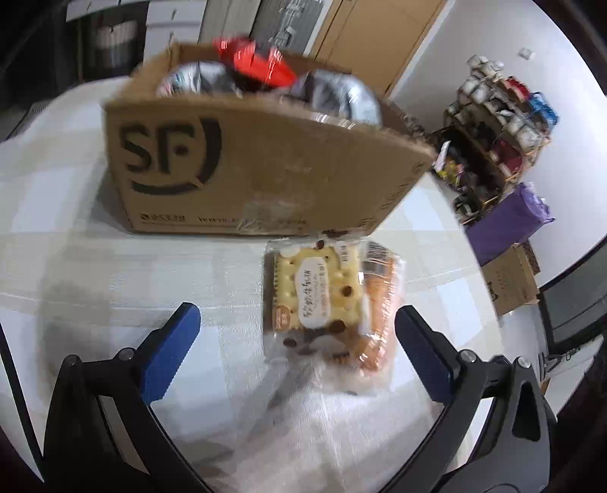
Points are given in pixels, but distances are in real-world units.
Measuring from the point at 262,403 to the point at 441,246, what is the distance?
0.295 m

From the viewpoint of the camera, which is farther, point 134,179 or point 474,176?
point 474,176

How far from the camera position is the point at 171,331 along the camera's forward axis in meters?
0.079

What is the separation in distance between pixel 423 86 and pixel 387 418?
8.209ft

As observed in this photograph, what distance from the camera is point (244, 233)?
0.192 m

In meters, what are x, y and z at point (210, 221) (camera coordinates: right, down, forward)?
(-0.066, -0.013, 0.167)

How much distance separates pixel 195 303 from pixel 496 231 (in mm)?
1503

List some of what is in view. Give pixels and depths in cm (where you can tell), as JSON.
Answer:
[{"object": "purple bag", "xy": [508, 224]}, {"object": "orange snack pack", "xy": [379, 303], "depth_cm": 17.4}, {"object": "yellow cracker pack", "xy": [319, 292]}, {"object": "brown cardboard box", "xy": [258, 171]}, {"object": "shoe rack", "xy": [501, 114]}]

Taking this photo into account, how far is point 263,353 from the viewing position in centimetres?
15.4

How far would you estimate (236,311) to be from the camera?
0.164m

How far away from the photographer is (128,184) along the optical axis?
0.115 metres

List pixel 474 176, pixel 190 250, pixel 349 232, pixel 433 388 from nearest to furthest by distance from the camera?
pixel 433 388 → pixel 190 250 → pixel 349 232 → pixel 474 176

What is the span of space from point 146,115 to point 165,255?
0.113 meters

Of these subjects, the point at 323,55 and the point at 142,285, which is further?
the point at 323,55

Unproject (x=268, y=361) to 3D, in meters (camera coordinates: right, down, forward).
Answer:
(-0.022, 0.089, 0.152)

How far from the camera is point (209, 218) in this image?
16.4 centimetres

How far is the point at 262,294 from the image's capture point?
0.583ft

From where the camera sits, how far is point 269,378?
14.6 centimetres
